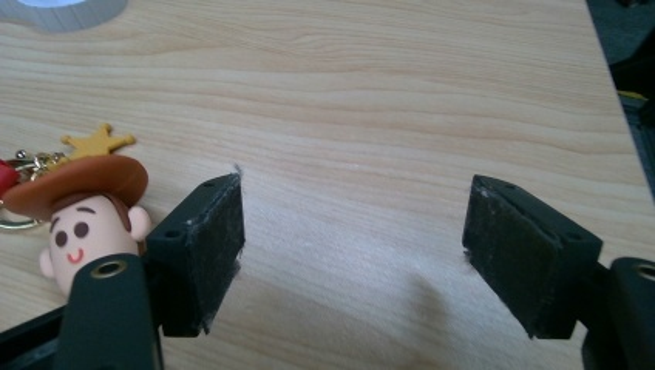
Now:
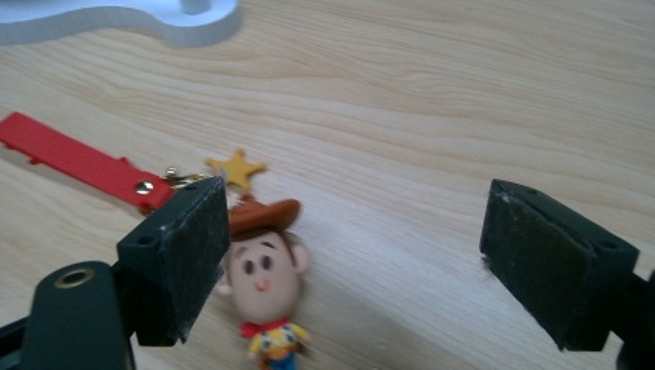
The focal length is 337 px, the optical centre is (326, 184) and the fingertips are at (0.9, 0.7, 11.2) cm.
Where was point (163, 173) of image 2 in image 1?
[11, 157]
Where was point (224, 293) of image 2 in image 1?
[47, 270]
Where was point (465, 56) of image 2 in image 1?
[361, 16]
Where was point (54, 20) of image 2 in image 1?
out of view
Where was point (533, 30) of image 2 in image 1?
out of view
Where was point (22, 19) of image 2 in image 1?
out of view
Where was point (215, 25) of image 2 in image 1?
[90, 4]
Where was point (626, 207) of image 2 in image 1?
[519, 138]
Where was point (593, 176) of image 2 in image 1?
[487, 113]
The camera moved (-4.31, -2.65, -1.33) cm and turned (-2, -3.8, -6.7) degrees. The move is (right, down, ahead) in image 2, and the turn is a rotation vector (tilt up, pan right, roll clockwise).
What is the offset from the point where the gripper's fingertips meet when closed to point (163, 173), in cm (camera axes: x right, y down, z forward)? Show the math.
Same point in image 1: (11, 157)
Lens distortion: small
Without the rotation = (11, 157) rotated by (2, 3.8, 6.7) degrees = (55, 114)
Shift in x = 55 - 163 = -108 px
Pixels from centre = 55 - 326 = -271 px
Depth = (focal length * move right - pixels from centre * move ahead) / shift = (337 * (-4.31) - (-271) * (-1.33)) / (-108) = (-1452.47 - 360.43) / (-108) = -1812.9 / (-108) = 16.8 cm
Right of the camera = (x - centre x) * depth / focal length = (163 - 326) * 16.8 / 337 = -8.1 cm
Down from the camera = (y - centre y) * depth / focal length = (173 - 184) * 16.8 / 337 = -0.5 cm
From the fingertips = (right, down, depth) - fingertips = (-8.1, -0.5, 16.8) - (0.9, 0.7, 11.2) = (-9.0, -1.2, 5.6) cm
Between the fingers? no
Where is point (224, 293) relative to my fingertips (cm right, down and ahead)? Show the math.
Same point in image 1: (47, 270)
Lens distortion: small
Without the rotation = (47, 270) rotated by (2, 3.8, 6.7) degrees = (77, 224)
Shift in x = 77 - 224 = -147 px
Pixels from centre = 77 - 326 = -249 px
Depth = (focal length * move right - pixels from centre * move ahead) / shift = (337 * (-4.31) - (-249) * (-1.33)) / (-147) = (-1452.47 - 331.17) / (-147) = -1783.64 / (-147) = 12.1 cm
Right of the camera = (x - centre x) * depth / focal length = (224 - 326) * 12.1 / 337 = -3.7 cm
Down from the camera = (y - centre y) * depth / focal length = (293 - 184) * 12.1 / 337 = 3.9 cm
From the fingertips = (right, down, depth) - fingertips = (-3.7, 3.9, 12.1) - (0.9, 0.7, 11.2) = (-4.6, 3.2, 0.9) cm
Between the fingers? no
